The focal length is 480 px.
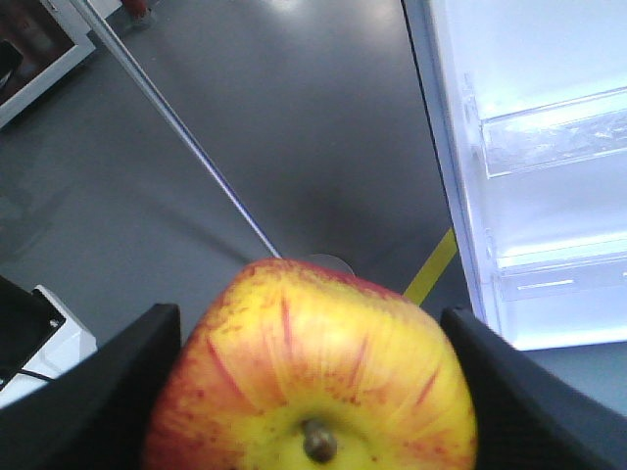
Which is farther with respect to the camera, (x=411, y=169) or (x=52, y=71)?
(x=52, y=71)

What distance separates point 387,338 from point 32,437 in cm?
5.7

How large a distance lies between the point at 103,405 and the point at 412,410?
0.052 metres

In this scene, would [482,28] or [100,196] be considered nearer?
[482,28]

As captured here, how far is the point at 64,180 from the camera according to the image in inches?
88.99

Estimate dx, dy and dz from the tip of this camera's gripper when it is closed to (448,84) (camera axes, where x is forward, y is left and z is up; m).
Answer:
(0.367, -0.135, 0.164)

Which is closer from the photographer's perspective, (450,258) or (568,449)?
(568,449)

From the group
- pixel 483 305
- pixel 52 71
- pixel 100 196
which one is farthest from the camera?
pixel 52 71

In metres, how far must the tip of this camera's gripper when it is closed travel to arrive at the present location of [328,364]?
0.035

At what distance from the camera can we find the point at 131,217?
1897mm

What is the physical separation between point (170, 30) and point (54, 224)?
1483mm

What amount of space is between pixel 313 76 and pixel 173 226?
872mm

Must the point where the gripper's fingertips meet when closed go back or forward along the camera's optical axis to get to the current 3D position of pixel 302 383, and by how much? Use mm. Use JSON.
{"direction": "back", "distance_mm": 35}

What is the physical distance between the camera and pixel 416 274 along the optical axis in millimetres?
1281

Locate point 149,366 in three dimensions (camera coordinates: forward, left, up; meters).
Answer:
(0.098, 0.033, -0.030)

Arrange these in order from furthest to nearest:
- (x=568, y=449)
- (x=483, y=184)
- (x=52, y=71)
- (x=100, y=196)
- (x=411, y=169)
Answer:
(x=52, y=71) > (x=100, y=196) > (x=411, y=169) > (x=483, y=184) > (x=568, y=449)

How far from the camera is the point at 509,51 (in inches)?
19.02

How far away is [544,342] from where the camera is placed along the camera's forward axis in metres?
0.967

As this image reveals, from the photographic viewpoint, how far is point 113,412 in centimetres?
8.1

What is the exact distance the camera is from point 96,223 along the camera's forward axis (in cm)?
195.6

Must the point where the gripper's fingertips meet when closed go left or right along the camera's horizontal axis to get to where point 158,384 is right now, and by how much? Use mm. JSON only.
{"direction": "left", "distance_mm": 33}

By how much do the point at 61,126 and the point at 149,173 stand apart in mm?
937

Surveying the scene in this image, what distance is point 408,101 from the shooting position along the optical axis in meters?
1.751

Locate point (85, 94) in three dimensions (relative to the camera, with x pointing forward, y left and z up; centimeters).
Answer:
(279.2, 129.9, 71.1)

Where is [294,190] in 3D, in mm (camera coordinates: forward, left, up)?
(1667, 65, 97)

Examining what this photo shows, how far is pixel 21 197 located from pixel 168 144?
0.793 meters

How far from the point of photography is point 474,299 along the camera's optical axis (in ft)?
2.802
